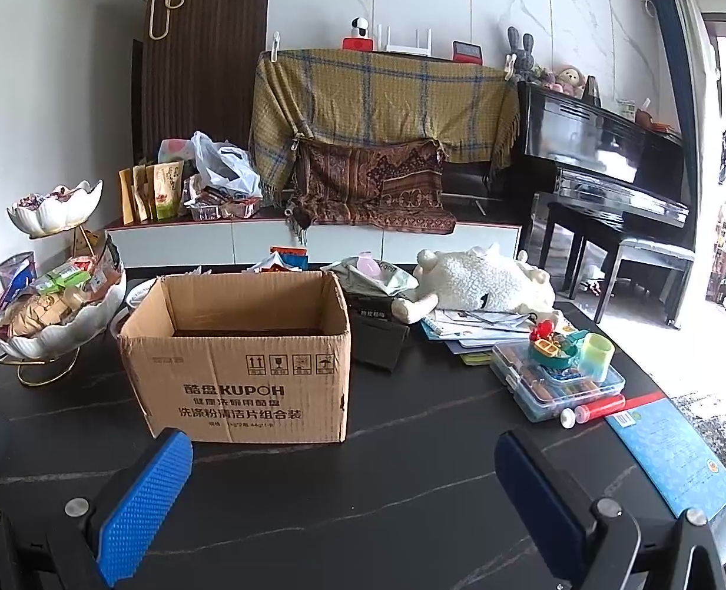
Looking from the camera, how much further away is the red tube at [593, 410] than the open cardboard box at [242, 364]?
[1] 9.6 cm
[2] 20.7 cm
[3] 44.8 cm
1

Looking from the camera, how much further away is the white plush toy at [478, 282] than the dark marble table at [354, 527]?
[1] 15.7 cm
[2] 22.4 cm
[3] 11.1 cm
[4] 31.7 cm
4

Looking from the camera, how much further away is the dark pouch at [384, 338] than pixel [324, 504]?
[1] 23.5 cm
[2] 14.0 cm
1

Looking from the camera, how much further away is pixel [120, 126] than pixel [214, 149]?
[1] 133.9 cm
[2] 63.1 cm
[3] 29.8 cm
1

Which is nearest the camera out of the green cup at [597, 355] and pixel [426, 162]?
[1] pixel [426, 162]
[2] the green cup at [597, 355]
2

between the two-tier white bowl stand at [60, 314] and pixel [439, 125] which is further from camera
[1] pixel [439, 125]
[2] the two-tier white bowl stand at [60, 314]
1

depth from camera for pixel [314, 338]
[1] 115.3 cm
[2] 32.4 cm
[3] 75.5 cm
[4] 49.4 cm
2

